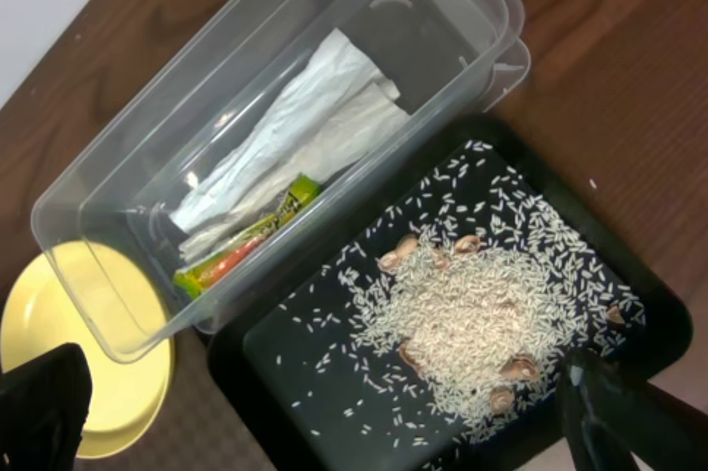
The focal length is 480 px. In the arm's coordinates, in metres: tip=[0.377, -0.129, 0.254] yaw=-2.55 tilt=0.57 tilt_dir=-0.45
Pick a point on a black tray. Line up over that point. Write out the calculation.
Black tray: at (294, 379)
Going straight down, the gripper lands at: (431, 284)
Gap right in the picture: about -0.105 m
Gap up in the picture: about -0.077 m
Picture right, in the arm's axes = (cos(yaw), sin(yaw)) = (cos(-2.55), sin(-2.55)) = (-0.830, -0.558)
Picture up, in the arm's axes = (-sin(yaw), cos(yaw)) = (0.558, -0.830)
Move = gap right * picture right + gap up * picture up = -0.105 * (-0.830, -0.558) + (-0.077) * (0.558, -0.830) = (0.044, 0.122) m
Goal = tip + move = (0.377, -0.129) + (0.044, 0.122) = (0.421, -0.007) m
Length of the move = sqrt(0.044^2 + 0.122^2) = 0.130 m
Lined up before the move (within 0.02 m)? 0.130 >= 0.02, so no
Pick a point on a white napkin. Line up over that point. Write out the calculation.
White napkin: at (294, 122)
Going straight down, the gripper lands at: (431, 284)
Gap right in the picture: about -0.097 m
Gap up in the picture: about 0.121 m
Picture right, in the arm's axes = (cos(yaw), sin(yaw)) = (cos(-2.55), sin(-2.55)) = (-0.830, -0.558)
Picture up, in the arm's axes = (-sin(yaw), cos(yaw)) = (0.558, -0.830)
Move = gap right * picture right + gap up * picture up = -0.097 * (-0.830, -0.558) + 0.121 * (0.558, -0.830) = (0.148, -0.046) m
Goal = tip + move = (0.377, -0.129) + (0.148, -0.046) = (0.525, -0.175) m
Length of the move = sqrt(0.148^2 + (-0.046)^2) = 0.155 m
Lined up before the move (within 0.02 m)? 0.155 >= 0.02, so no
